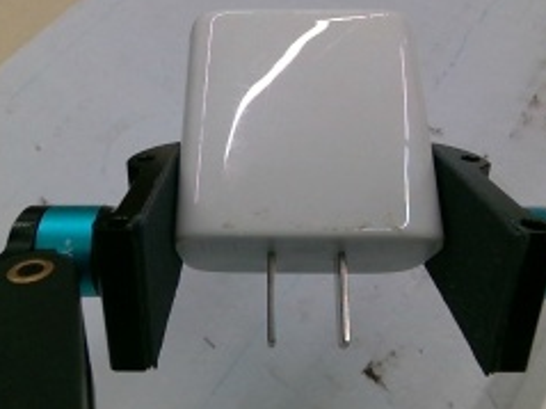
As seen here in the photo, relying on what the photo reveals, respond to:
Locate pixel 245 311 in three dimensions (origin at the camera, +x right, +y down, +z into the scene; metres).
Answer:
(-0.010, 0.039, 0.186)

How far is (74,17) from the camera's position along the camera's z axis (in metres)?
0.28

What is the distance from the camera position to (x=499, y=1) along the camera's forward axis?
242 mm

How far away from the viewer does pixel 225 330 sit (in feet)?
0.60

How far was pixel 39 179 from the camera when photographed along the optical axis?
225 mm

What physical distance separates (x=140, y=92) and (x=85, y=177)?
0.05 metres

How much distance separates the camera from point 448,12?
24.2 cm

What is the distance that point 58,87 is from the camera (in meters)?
0.25

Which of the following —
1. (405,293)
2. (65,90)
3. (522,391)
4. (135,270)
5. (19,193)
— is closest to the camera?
(135,270)

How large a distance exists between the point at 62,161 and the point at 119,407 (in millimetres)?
115

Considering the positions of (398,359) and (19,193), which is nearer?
(398,359)

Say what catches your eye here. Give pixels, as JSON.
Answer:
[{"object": "white plug adapter", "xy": [300, 135]}]

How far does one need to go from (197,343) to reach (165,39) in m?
0.16

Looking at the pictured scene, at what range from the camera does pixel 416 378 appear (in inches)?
6.65

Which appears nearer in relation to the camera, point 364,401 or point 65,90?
point 364,401

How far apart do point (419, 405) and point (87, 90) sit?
205 millimetres

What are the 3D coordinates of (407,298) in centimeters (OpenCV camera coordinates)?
(4.8, 3.3, 18.1)

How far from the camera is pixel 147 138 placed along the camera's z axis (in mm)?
228
